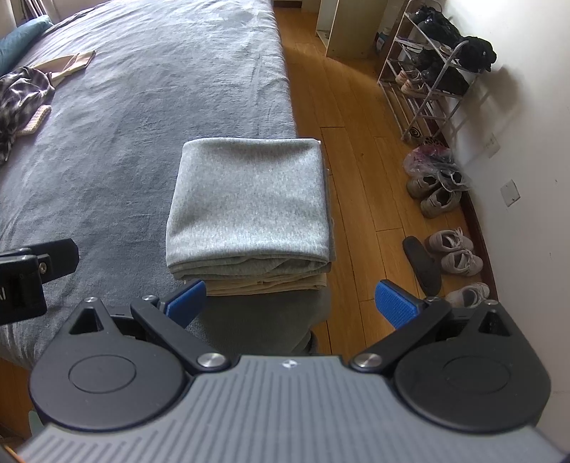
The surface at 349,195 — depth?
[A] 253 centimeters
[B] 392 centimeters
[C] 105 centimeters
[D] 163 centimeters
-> C
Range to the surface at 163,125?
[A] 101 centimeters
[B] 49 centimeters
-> B
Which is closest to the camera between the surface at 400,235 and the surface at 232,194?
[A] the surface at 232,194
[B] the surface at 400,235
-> A
